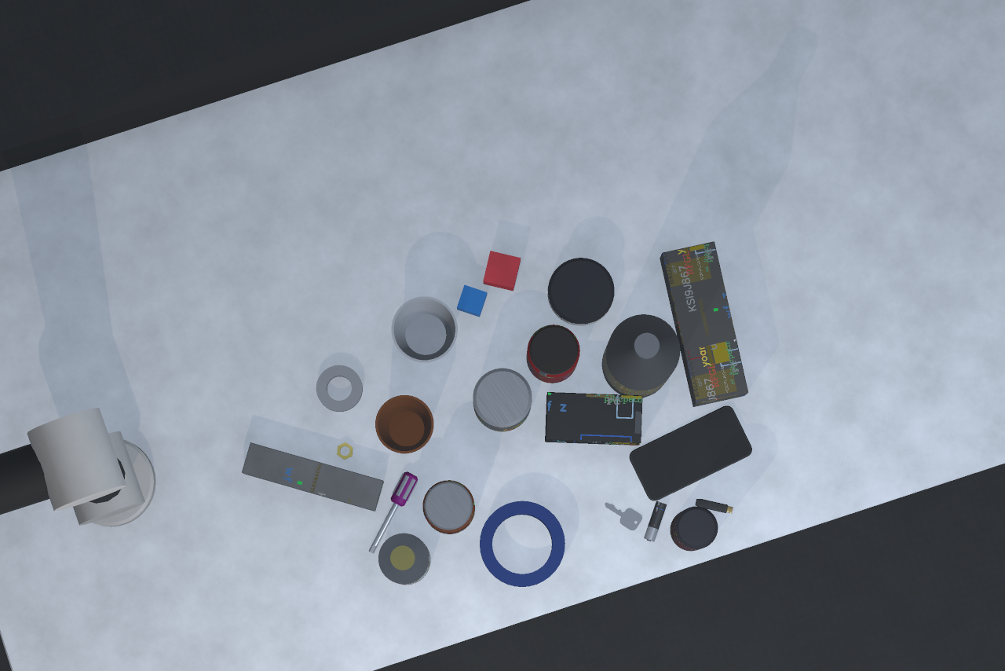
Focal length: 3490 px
Operator: Report the point-to-point distance between the jar located at (448, 507) and the surface at (181, 639).
[A] 0.4 meters
[B] 0.9 meters
Robot: A
Operator: is the camera less than 7 meters away from the can located at (580, 291)
[A] Yes
[B] No
Robot: A
Operator: Camera-to-box located at (312, 477) range?
[A] 7.4 meters
[B] 4.4 meters
[C] 1.5 meters
[D] 2.6 meters
Robot: B
